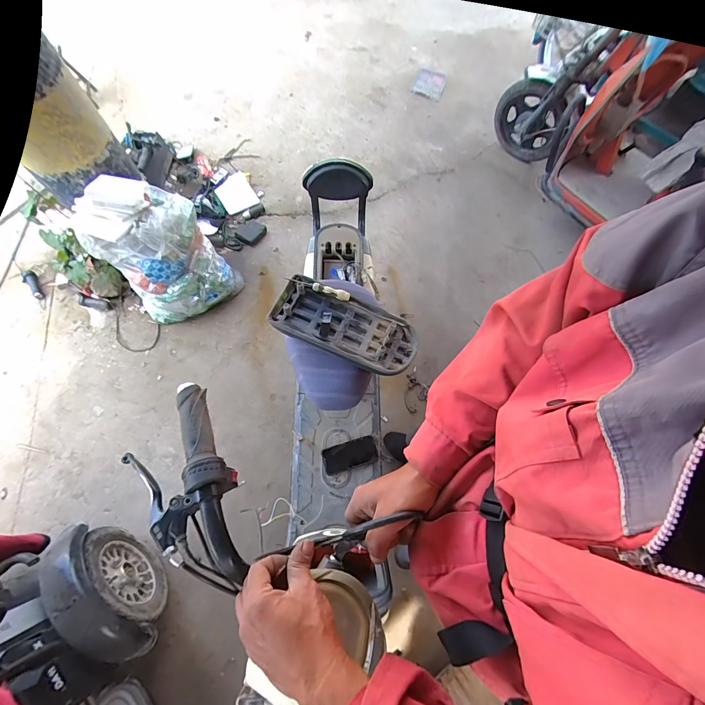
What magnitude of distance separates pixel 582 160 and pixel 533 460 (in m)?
1.418

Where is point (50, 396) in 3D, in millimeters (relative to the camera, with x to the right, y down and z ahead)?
(-1095, 160, 1233)

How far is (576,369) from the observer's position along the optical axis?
10.88 inches

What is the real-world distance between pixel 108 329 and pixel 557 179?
1.788m

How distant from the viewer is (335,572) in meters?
0.415

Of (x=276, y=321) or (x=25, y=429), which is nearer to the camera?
(x=276, y=321)

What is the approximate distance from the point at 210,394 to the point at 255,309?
0.378 m

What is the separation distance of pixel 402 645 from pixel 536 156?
69.28 inches

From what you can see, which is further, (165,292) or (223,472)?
(165,292)

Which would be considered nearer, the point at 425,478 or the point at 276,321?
the point at 425,478

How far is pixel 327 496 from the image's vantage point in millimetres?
931

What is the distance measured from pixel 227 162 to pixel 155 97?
0.432m

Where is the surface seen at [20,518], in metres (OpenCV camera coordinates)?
(-1.084, 0.543, 1.112)

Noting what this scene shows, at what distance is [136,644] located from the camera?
0.858m

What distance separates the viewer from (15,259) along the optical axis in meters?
1.332

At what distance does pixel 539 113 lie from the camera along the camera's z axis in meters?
1.117

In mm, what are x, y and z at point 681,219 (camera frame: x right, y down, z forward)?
(215, -87, 223)

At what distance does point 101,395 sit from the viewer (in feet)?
4.119

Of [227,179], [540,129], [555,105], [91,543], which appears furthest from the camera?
[227,179]

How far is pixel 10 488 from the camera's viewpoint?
1145mm

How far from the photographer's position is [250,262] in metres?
1.411

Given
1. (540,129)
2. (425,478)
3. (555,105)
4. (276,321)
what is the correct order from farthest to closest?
(540,129)
(555,105)
(276,321)
(425,478)

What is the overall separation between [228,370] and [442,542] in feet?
3.734
